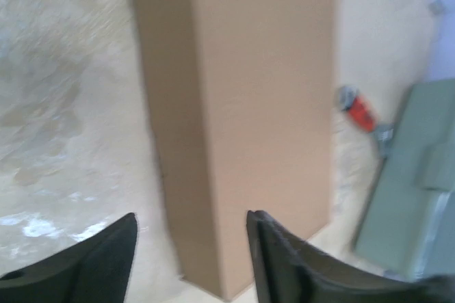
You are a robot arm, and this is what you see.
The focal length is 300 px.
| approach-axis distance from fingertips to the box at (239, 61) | 0.11 meters |
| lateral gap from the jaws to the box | right by 0.03 meters |
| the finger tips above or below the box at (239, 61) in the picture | below |
